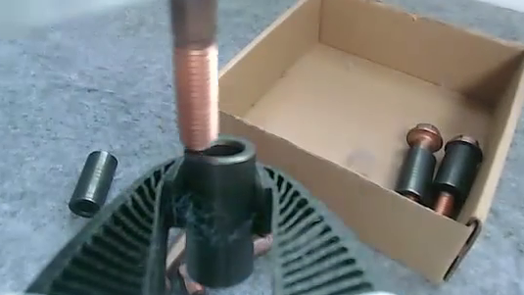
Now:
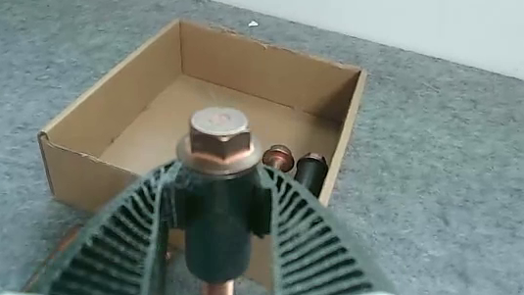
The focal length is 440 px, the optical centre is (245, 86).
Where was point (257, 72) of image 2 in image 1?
[401, 44]
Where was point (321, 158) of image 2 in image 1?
[475, 142]
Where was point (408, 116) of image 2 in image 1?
out of view
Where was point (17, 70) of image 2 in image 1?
[164, 31]
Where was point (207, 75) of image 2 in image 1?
[344, 45]
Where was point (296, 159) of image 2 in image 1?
[445, 140]
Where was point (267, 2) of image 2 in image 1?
out of view
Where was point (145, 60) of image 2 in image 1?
[287, 27]
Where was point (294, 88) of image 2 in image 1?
[443, 64]
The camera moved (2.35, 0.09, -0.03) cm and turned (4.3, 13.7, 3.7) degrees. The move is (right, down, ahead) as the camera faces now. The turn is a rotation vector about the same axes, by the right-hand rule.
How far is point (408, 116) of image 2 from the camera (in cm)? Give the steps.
Same point in image 1: out of view, so can't triangulate
Depth by eye ≈ 35.9 cm
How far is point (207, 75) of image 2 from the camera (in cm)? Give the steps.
Same point in image 1: (344, 45)
Lens distortion: small
Corrected for the turn = (344, 45) rotated by (-4.3, -13.7, -3.7) degrees = (235, 76)
Shift in x = 235 − 207 = 28 px
Pixels from centre = 235 − 245 = -10 px
Depth = (focal length × move right − pixels from centre × move ahead) ÷ shift = (440 × 2.35 − (-10) × (-0.03)) ÷ 28 = (1034 − 0.3) ÷ 28 = 1033.7 ÷ 28 = 36.9 cm
